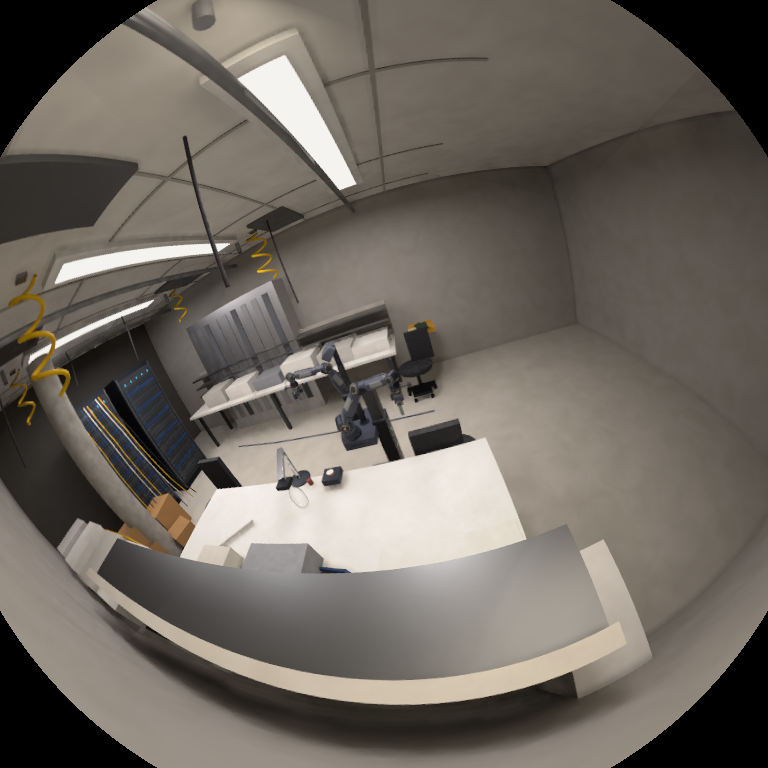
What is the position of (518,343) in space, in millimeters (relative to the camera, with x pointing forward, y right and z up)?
(4608, 2541, 765)

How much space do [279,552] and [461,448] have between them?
127.8 centimetres

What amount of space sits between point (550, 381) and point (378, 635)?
12.283 feet

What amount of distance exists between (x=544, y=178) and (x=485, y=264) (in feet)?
7.267

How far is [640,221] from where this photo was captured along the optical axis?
186.2 centimetres

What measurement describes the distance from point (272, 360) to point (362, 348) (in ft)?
5.961

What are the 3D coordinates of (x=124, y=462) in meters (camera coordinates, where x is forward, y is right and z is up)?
(2.575, -3.910, -1.183)

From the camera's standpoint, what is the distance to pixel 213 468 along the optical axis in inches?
93.92

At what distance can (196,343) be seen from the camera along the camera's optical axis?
4.377m

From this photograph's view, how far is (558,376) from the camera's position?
3.307 meters

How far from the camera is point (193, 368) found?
16.952 feet

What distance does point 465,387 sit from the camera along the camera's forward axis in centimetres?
393.0

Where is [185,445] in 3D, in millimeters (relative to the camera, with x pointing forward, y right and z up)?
(3959, -3688, -1143)

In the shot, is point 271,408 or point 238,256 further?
point 271,408

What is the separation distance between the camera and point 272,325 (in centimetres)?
425.2

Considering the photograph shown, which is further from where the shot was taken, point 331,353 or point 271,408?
point 271,408

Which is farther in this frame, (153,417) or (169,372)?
(169,372)

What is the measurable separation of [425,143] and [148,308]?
552.3cm

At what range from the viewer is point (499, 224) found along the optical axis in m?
3.788

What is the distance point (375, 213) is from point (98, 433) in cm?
540.4

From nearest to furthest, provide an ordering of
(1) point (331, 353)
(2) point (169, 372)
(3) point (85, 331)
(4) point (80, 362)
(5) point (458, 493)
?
(5) point (458, 493), (1) point (331, 353), (3) point (85, 331), (4) point (80, 362), (2) point (169, 372)

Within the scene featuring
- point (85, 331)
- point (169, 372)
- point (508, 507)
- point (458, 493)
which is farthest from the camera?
point (169, 372)

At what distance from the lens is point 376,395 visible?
2.091 metres
